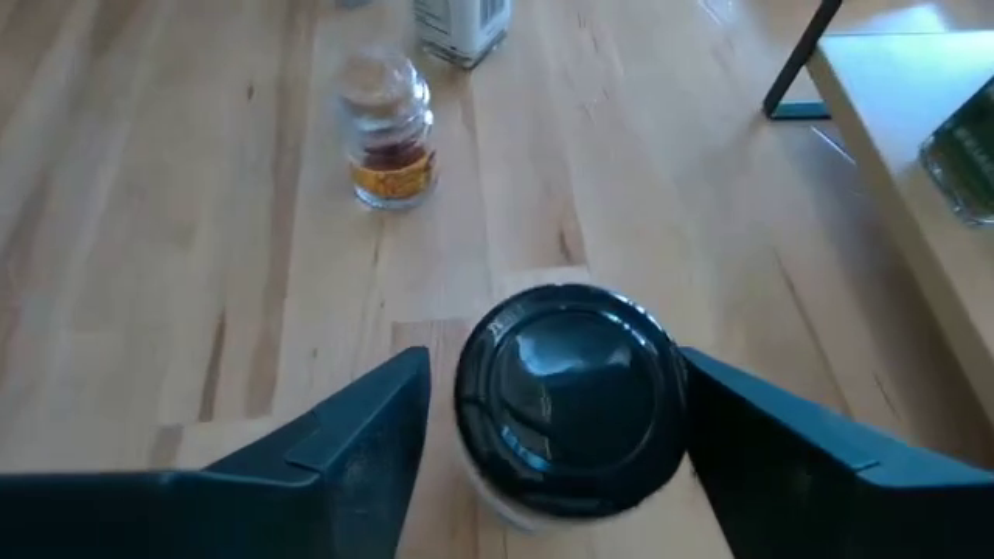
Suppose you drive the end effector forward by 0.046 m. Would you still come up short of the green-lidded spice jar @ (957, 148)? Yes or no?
Yes.
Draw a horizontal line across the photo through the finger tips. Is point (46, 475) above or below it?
In the photo, point (46, 475) is below the finger tips.
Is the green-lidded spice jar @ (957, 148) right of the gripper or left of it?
Pretty sure it's right.
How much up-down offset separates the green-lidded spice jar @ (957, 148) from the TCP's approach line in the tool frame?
Go 0.038 m up.
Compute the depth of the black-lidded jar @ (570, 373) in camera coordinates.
0.089 m or so.
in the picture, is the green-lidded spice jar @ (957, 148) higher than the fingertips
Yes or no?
Yes.
